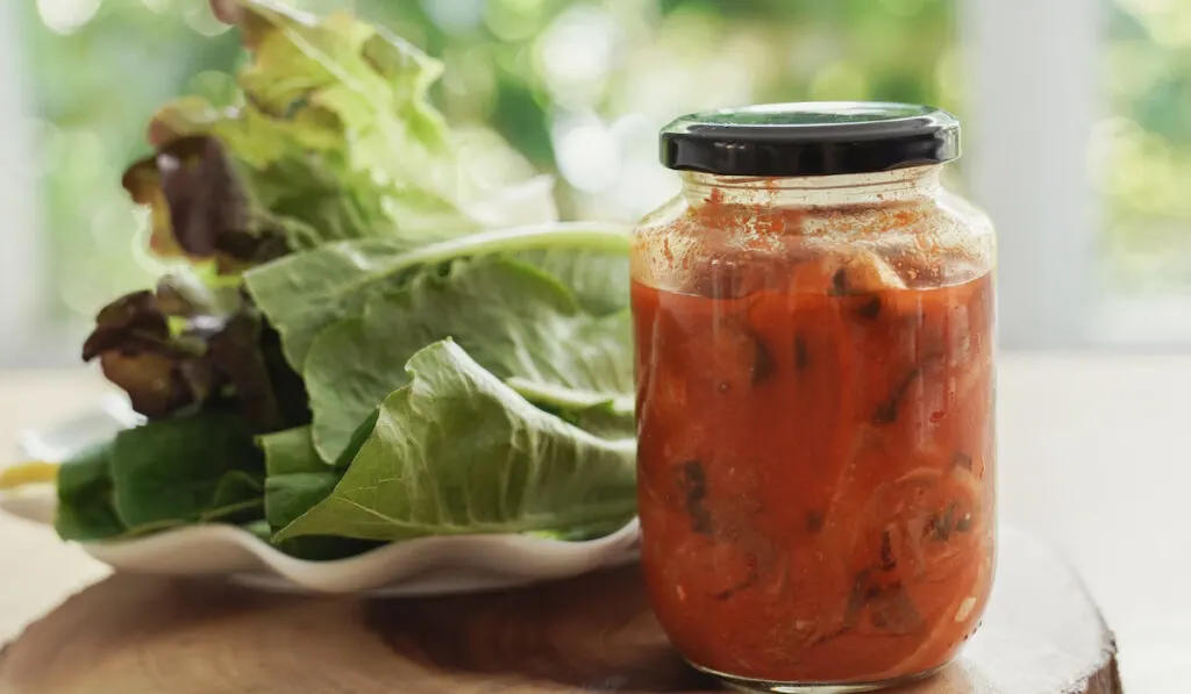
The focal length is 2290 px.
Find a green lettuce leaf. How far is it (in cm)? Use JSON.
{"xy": [387, 269], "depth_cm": 64.9}
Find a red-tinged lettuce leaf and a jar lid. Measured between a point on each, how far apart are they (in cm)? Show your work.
Red-tinged lettuce leaf: pixel (197, 356), depth ~ 65.9 cm
Jar lid: pixel (811, 140), depth ~ 52.3 cm
Offset in the image plane ~ 17.2 cm
Depth offset = 65.9 - 52.3 = 13.6 cm
Total distance = sqrt(offset in the image plane**2 + depth offset**2) = sqrt(17.2**2 + 13.6**2) = 21.9 cm
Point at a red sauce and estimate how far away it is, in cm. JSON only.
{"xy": [814, 474], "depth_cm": 53.9}
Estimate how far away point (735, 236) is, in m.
0.543
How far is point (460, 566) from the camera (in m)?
0.628
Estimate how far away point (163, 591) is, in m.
0.665
